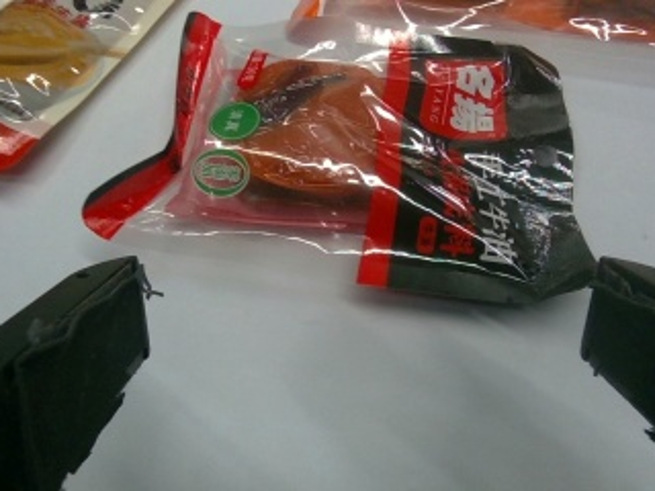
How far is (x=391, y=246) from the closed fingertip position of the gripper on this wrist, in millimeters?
24

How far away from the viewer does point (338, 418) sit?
12.3cm

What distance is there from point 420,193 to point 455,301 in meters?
0.035

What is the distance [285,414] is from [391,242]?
0.190 ft

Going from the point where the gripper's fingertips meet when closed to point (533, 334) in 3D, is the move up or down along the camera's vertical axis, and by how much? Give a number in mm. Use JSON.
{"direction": "down", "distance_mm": 20}

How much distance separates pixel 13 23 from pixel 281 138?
0.154 m

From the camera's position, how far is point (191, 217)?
0.483 feet

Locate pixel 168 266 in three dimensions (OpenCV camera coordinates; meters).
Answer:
(-0.054, 0.007, 0.152)

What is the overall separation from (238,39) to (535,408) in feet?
0.598

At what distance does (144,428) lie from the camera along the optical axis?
0.414ft

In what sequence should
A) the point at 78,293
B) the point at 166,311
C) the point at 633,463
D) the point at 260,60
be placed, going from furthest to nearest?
the point at 260,60, the point at 166,311, the point at 633,463, the point at 78,293

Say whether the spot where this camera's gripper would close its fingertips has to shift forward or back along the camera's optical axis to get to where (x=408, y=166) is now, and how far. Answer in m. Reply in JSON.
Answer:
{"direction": "forward", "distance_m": 0.032}

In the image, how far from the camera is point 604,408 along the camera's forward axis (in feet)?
0.389

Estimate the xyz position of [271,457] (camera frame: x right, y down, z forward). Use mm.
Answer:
(-15, 57, 119)

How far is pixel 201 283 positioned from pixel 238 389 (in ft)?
0.126

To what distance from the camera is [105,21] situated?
0.678ft

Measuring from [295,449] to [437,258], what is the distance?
2.61 inches

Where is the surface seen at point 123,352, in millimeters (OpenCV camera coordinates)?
(-36, 19, 77)

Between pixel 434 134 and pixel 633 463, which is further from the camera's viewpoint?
pixel 434 134

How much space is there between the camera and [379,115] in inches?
6.01

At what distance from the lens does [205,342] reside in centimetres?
13.7

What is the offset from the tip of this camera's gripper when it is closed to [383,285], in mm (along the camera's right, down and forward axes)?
(8, 5, 17)

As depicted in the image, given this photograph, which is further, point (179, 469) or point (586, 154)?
point (586, 154)

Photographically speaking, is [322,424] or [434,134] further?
[434,134]

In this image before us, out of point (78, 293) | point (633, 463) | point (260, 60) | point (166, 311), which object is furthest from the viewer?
point (260, 60)

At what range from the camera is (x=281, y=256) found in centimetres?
15.0

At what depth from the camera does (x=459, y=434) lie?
118 mm
